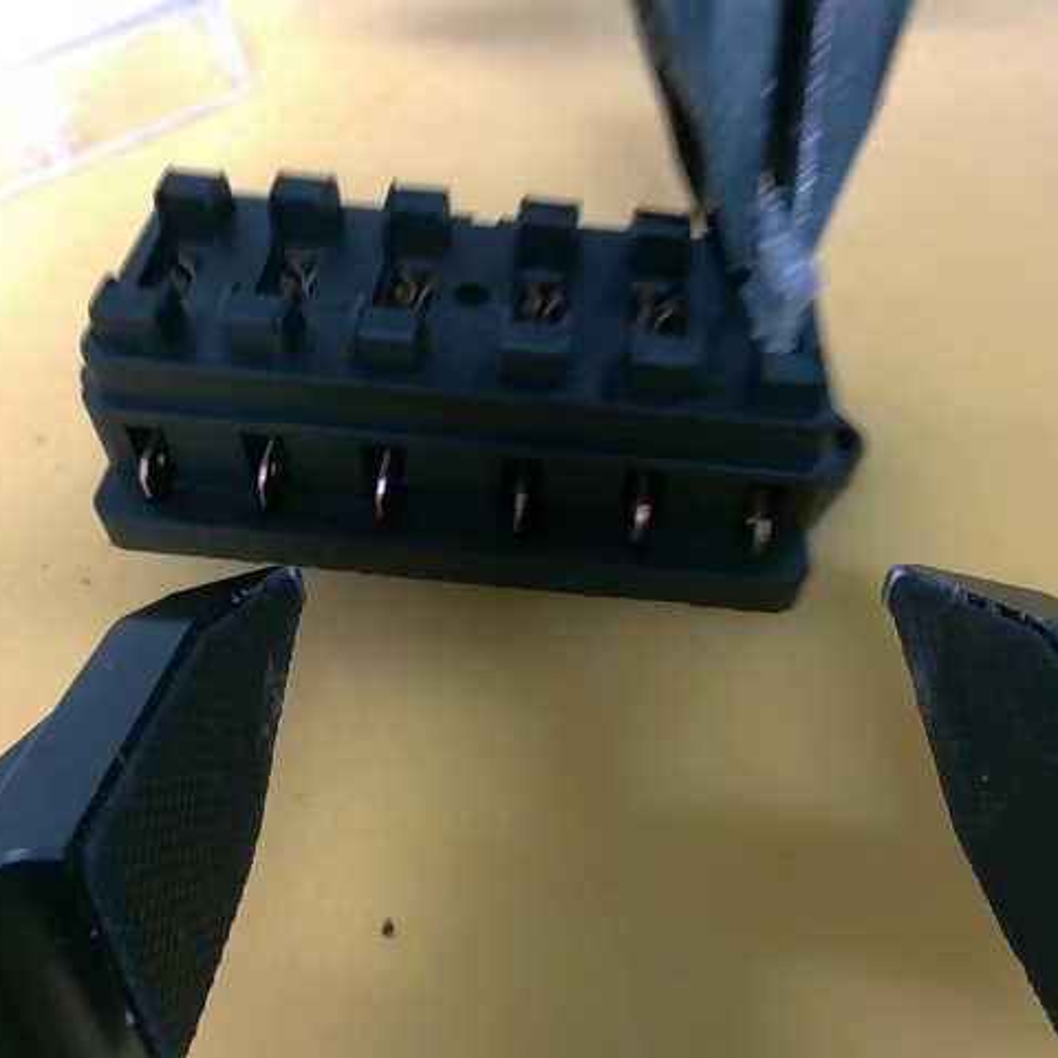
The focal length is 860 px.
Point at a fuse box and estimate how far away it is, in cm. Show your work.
Location: (472, 406)
Endpoints: (454, 580), (489, 220)
Size in the image = √((489 - 454)² + (580 - 220)²) = 362 px
Real size ≈ 4.6 cm
Depth = focal length · real size / size in the image = 860 · 4.6 / 362 = 10.9 cm
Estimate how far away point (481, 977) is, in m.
0.090
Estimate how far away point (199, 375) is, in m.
0.101
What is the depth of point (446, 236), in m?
0.106
